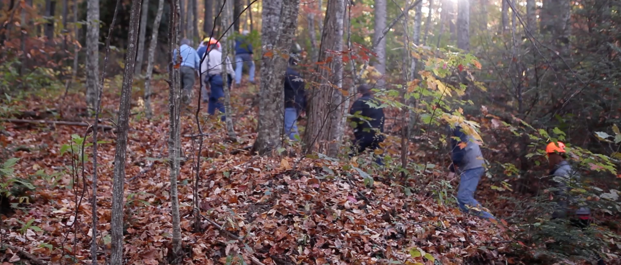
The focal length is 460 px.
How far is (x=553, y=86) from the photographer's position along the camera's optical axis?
8.32 metres

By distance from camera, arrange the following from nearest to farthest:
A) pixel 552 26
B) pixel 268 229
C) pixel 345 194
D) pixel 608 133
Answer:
1. pixel 268 229
2. pixel 345 194
3. pixel 608 133
4. pixel 552 26

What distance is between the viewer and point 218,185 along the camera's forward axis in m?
6.04

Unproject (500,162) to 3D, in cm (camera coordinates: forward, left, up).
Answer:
(850, -354, -57)

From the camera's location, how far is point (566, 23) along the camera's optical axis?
876 cm

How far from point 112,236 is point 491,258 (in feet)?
13.8

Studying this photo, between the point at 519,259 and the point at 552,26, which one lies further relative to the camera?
the point at 552,26

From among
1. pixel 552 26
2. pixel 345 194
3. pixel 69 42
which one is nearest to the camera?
pixel 345 194

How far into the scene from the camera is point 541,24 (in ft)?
30.5

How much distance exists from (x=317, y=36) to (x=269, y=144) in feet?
40.3

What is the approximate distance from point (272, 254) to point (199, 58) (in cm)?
786

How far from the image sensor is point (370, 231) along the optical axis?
5273 millimetres

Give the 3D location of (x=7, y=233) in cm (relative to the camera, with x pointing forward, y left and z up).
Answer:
(449, 299, -100)

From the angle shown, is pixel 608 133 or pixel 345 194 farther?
pixel 608 133

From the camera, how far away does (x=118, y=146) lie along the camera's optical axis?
352 cm

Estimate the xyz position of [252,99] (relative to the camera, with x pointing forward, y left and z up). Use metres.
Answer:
(12.41, 1.58, 0.90)

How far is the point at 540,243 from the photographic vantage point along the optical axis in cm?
526

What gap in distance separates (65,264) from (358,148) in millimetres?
5228

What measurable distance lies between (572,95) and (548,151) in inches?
54.4

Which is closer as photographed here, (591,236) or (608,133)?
(591,236)

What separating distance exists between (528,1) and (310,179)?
10569 mm

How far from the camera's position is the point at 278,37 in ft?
22.1

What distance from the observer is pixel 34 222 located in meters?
4.99
